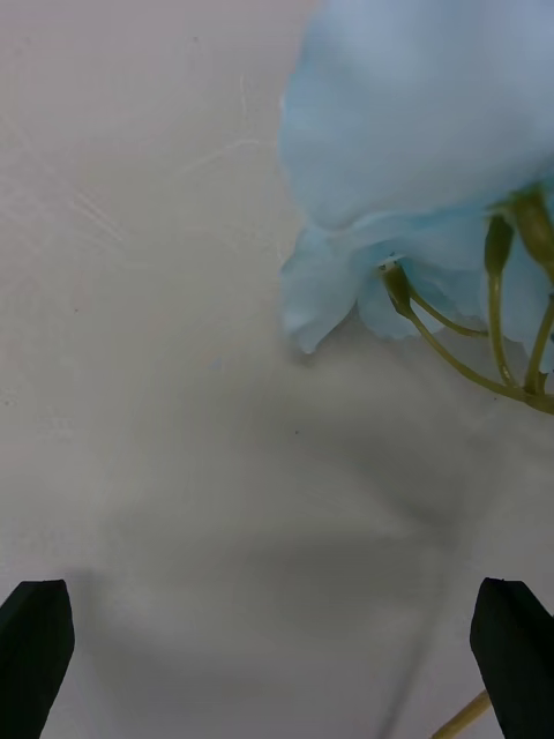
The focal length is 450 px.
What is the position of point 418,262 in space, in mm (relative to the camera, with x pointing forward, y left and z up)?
(95, -30, 23)

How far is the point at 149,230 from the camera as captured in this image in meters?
0.102

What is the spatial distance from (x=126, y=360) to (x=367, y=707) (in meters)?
0.118

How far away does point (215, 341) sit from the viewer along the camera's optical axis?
10.7cm

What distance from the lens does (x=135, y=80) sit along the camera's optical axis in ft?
0.315

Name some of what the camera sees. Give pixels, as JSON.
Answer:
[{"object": "petals", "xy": [427, 114]}]

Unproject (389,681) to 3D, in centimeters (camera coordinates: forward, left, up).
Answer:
(12.6, -3.2, -8.8)

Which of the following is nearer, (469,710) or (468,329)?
(468,329)

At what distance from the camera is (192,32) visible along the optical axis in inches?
3.73

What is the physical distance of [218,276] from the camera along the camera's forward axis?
104mm

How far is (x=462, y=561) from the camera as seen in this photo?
12.0 cm

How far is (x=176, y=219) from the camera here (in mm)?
102

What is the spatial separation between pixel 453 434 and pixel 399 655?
0.213ft

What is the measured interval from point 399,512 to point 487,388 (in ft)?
0.126

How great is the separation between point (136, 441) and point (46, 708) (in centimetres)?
5.6

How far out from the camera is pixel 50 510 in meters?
0.114

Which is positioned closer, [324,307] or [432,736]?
[324,307]
